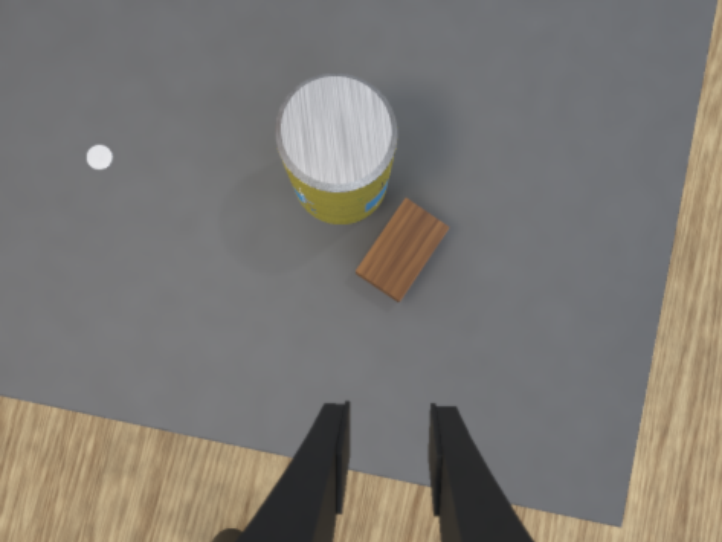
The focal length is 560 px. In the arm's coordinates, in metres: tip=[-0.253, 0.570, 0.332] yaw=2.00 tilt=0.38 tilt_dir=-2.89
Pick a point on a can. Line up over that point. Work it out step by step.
Can: at (338, 145)
Going straight down, the gripper lands at: (362, 357)
Offset right in the picture ≈ -0.020 m
Offset up in the picture ≈ 0.130 m
Picture right, in the arm's axes = (cos(yaw), sin(yaw)) = (cos(2.00), sin(2.00)) = (-0.416, 0.909)
Picture up, in the arm's axes = (-sin(yaw), cos(yaw)) = (-0.909, -0.416)
Move = offset right * picture right + offset up * picture up = -0.020 * (-0.416, 0.909) + 0.130 * (-0.909, -0.416) = (-0.110, -0.072) m
New position = tip + move = (-0.253, 0.570) + (-0.110, -0.072) = (-0.363, 0.498) m
Length of the move = sqrt((-0.110)^2 + (-0.072)^2) = 0.131 m
Lined up to begin with (within 0.02 m)? 0.131 >= 0.02, so no
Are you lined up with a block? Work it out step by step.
Block: at (402, 249)
Going straight down, the gripper lands at: (362, 357)
Offset right in the picture ≈ 0.028 m
Offset up in the picture ≈ 0.082 m
Picture right, in the arm's axes = (cos(yaw), sin(yaw)) = (cos(2.00), sin(2.00)) = (-0.416, 0.909)
Picture up, in the arm's axes = (-sin(yaw), cos(yaw)) = (-0.909, -0.416)
Move = offset right * picture right + offset up * picture up = 0.028 * (-0.416, 0.909) + 0.082 * (-0.909, -0.416) = (-0.086, -0.009) m
New position = tip + move = (-0.253, 0.570) + (-0.086, -0.009) = (-0.339, 0.561) m
Length of the move = sqrt((-0.086)^2 + (-0.009)^2) = 0.086 m
Lined up (within 0.02 m)? 0.086 >= 0.02, so no
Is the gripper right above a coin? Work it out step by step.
Coin: at (99, 158)
Going straight down, the gripper lands at: (362, 357)
Offset right in the picture ≈ -0.206 m
Offset up in the picture ≈ 0.149 m
Picture right, in the arm's axes = (cos(yaw), sin(yaw)) = (cos(2.00), sin(2.00)) = (-0.416, 0.909)
Picture up, in the arm's axes = (-sin(yaw), cos(yaw)) = (-0.909, -0.416)
Move = offset right * picture right + offset up * picture up = -0.206 * (-0.416, 0.909) + 0.149 * (-0.909, -0.416) = (-0.050, -0.249) m
New position = tip + move = (-0.253, 0.570) + (-0.050, -0.249) = (-0.303, 0.321) m
Length of the move = sqrt((-0.050)^2 + (-0.249)^2) = 0.254 m
Lined up (within 0.02 m)? 0.254 >= 0.02, so no
